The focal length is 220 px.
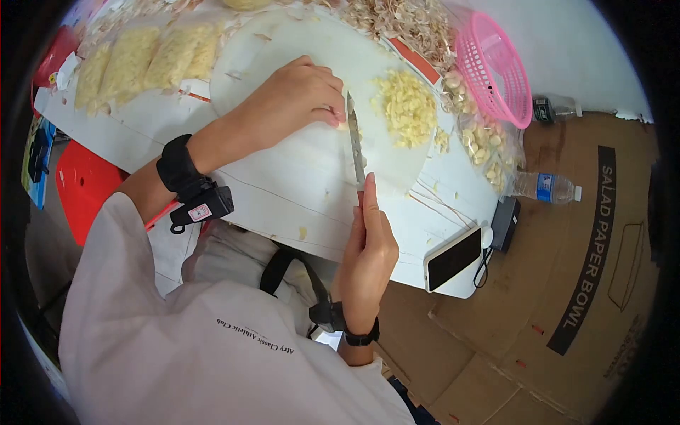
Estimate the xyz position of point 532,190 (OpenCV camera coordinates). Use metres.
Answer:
(0.457, -0.051, 0.341)

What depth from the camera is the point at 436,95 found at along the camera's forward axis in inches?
11.85

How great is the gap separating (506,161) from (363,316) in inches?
17.67

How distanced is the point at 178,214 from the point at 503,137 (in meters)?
0.548

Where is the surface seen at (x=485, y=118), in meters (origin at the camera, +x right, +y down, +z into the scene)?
(0.306, -0.191, 0.329)

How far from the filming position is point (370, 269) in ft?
0.707

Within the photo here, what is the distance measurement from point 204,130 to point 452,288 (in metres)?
0.550

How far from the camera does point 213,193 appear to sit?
18.4 centimetres

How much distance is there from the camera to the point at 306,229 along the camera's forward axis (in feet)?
0.873

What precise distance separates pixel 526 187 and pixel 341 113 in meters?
0.482

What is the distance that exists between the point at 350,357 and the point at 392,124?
0.353 metres

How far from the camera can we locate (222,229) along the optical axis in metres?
0.358

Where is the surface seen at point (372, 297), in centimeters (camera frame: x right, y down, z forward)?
(4.4, 9.7, 23.2)

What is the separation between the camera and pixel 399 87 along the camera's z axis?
0.261 m

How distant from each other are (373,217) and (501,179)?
0.364 meters

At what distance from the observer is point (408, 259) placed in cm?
33.8

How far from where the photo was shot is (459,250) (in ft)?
1.553

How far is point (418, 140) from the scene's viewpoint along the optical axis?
291 mm
